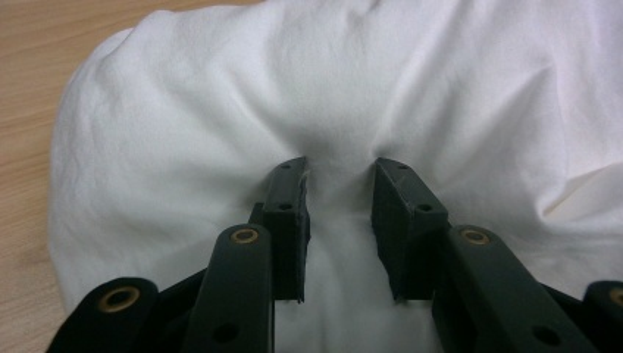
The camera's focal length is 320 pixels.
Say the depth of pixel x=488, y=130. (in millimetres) 100
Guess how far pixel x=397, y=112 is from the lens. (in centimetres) 10.2
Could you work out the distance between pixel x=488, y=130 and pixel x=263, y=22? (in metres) 0.081
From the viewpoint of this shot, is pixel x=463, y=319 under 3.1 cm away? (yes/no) no
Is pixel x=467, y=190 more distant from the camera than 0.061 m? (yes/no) yes
